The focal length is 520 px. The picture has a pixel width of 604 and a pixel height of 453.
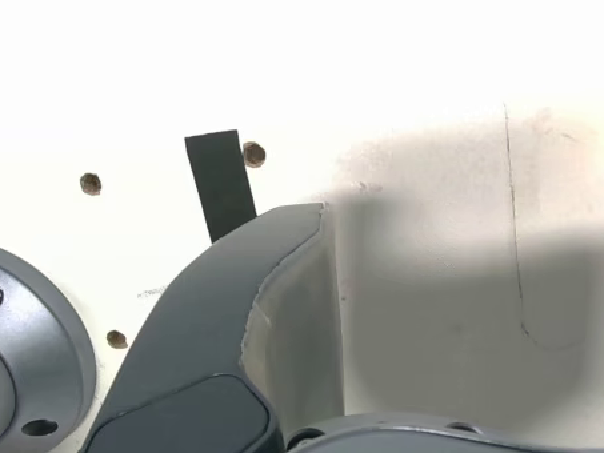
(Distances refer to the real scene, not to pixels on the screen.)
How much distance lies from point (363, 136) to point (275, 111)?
31 mm

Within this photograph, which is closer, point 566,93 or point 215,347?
point 215,347

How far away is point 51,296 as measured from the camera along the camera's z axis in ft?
0.701

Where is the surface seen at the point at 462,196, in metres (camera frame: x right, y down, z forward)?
(0.056, -0.010, 0.182)

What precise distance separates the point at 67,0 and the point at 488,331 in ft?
0.624

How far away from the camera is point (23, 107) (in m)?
0.195

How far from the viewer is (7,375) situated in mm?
210

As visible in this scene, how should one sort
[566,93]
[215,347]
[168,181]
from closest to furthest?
[215,347] → [566,93] → [168,181]

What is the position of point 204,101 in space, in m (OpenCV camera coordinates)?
(-0.033, -0.043, 0.185)

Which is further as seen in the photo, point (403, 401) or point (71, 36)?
point (403, 401)

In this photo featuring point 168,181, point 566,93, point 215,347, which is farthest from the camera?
point 168,181

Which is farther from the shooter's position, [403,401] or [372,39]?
[403,401]

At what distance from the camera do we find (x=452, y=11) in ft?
0.540

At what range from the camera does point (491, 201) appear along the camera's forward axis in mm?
181

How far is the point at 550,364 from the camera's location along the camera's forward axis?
196 mm

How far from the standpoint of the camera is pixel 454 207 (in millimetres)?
183

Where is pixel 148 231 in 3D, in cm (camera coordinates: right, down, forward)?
(-5.8, 0.2, 20.2)

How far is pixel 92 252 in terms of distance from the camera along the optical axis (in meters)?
0.209

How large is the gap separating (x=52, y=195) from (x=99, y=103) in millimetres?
42

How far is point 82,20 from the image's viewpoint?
7.18 inches

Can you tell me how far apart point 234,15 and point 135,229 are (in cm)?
8.7

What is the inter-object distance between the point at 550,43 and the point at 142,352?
0.153 metres

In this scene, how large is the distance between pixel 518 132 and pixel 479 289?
58 mm
